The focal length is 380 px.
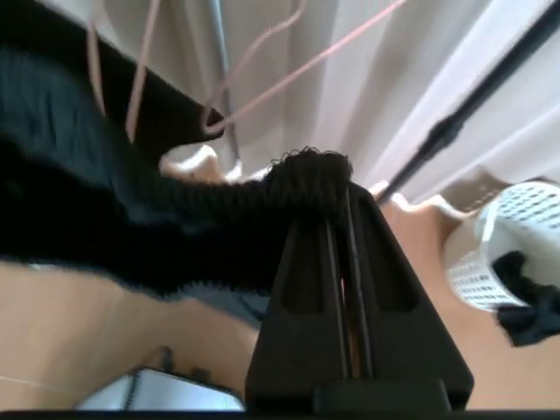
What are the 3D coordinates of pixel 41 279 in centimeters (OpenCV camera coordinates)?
(-73.4, 21.5, 121.6)

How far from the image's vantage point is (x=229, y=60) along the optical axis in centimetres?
73.1

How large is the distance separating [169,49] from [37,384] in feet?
3.290

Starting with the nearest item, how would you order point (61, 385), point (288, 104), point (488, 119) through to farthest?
point (488, 119), point (288, 104), point (61, 385)

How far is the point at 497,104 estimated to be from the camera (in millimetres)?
739

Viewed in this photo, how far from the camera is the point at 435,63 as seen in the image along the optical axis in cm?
63.6

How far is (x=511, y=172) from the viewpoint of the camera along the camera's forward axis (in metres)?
0.985

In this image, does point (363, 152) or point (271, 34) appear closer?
point (271, 34)

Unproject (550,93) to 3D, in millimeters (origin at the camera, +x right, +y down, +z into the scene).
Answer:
(483, -208, 643)

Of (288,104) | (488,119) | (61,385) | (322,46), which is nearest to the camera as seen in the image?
(322,46)

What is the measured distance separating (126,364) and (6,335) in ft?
1.182

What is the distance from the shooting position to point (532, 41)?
1.053 ft

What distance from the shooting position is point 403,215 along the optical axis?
1.329 meters

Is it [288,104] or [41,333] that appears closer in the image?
[288,104]

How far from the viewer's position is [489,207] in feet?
3.236

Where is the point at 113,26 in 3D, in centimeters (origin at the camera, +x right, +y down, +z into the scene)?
(-31.4, -34.9, 73.8)

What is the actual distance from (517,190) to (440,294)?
1.376 ft

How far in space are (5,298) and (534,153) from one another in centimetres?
153.6

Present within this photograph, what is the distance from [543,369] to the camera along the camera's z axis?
1195 millimetres

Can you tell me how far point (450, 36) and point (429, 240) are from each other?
86.3cm

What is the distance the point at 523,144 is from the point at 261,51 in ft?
2.131

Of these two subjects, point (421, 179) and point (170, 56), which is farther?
point (421, 179)

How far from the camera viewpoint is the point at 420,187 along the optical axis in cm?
118.5
